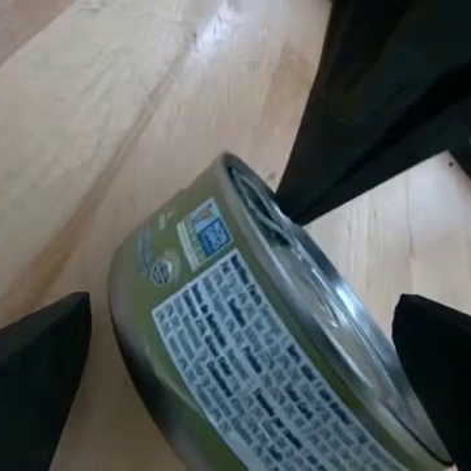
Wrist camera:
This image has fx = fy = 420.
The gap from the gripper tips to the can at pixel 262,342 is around 0.03 m.
